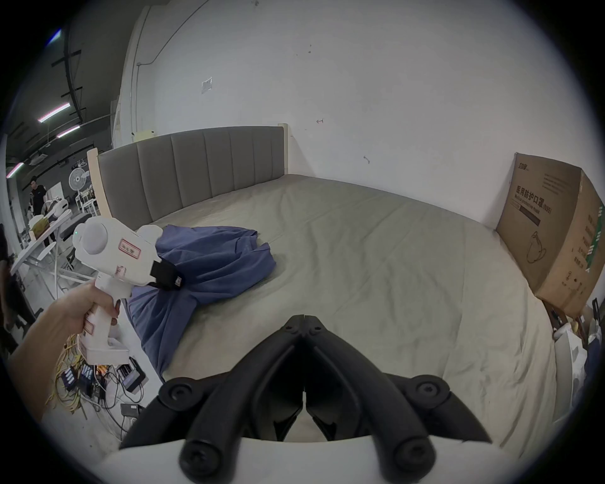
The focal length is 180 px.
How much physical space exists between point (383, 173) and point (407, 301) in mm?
891

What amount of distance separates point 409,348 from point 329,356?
250 millimetres

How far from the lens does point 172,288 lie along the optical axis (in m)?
0.27

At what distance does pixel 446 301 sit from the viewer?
0.29 m

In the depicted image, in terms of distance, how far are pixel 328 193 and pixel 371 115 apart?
1.865 feet

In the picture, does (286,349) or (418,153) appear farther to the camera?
(418,153)

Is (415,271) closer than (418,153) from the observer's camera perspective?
Yes

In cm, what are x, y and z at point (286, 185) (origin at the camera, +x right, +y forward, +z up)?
(-9.0, 97.5, 31.9)

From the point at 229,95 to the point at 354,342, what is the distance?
199.7 cm

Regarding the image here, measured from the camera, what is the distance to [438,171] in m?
0.77

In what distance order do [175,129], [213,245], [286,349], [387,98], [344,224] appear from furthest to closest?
[175,129], [387,98], [344,224], [213,245], [286,349]

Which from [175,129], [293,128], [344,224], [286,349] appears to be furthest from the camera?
[175,129]

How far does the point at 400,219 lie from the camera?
2.077ft

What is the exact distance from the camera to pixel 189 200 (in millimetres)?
719

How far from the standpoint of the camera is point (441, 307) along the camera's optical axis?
279 mm

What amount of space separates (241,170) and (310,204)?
506 millimetres

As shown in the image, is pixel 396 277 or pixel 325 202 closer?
pixel 396 277

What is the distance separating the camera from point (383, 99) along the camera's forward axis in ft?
2.45

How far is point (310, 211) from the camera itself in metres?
0.65

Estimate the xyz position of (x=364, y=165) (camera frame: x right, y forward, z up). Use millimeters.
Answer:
(386, 1004, 471)

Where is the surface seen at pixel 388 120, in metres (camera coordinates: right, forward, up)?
(0.490, 0.796, 0.697)

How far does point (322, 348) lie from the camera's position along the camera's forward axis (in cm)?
7.2

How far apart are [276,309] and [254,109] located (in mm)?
1567
